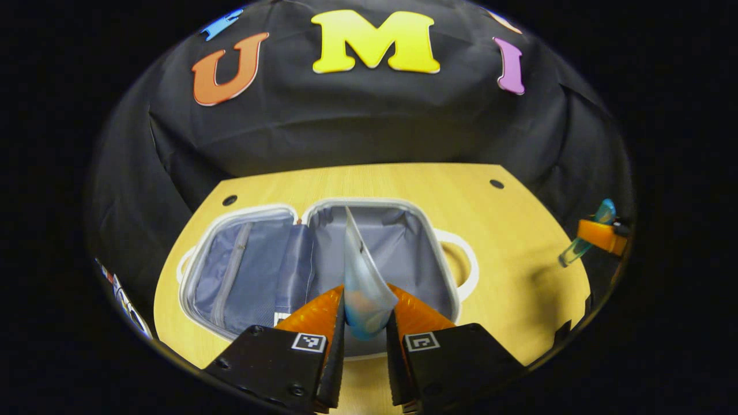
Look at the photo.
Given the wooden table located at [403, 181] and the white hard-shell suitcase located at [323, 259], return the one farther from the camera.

It's the wooden table.

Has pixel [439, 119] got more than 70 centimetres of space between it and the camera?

No

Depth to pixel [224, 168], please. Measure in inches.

Depth: 19.1 inches.

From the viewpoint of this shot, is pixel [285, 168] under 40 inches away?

Yes

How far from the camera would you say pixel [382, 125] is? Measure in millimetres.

456 millimetres or so.

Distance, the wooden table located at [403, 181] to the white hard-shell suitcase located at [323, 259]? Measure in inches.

Close to 13.1 inches.

